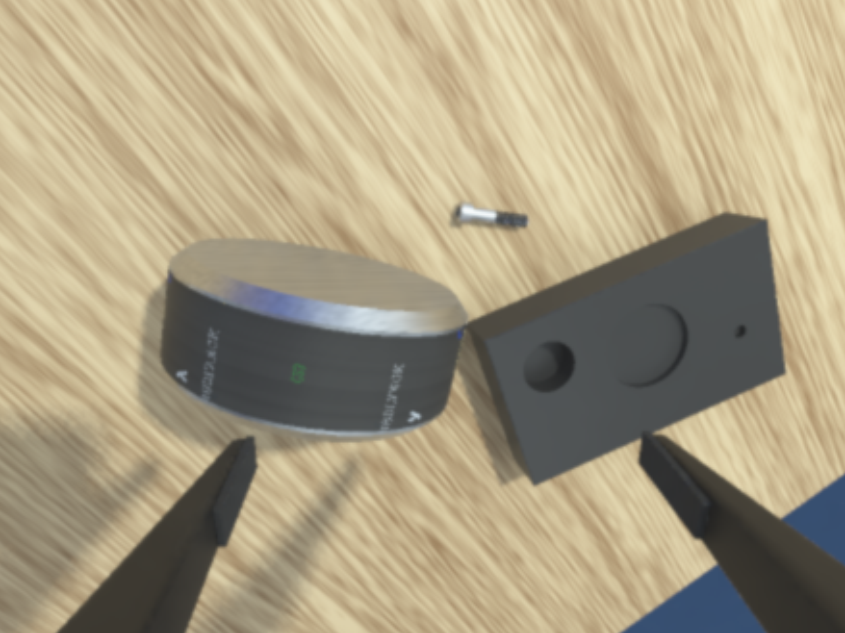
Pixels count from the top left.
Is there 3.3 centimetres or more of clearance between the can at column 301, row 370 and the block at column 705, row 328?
no
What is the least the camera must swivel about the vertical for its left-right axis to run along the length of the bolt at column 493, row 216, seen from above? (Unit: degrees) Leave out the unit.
10
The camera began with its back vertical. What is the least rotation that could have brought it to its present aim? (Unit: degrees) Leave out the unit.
69
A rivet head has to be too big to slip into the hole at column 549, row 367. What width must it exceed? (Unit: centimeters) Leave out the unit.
2.0
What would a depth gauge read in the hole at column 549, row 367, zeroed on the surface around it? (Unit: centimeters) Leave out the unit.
1.0
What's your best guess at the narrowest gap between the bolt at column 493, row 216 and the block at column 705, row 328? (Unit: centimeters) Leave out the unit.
2.7
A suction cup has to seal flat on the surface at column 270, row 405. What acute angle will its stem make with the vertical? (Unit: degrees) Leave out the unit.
18
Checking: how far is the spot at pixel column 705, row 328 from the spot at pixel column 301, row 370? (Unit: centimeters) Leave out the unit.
16.6
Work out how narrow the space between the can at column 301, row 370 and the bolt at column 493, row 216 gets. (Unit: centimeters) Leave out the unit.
2.8
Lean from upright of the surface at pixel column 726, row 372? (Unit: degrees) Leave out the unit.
90
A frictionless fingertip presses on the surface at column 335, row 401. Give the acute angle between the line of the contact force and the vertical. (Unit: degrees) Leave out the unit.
2
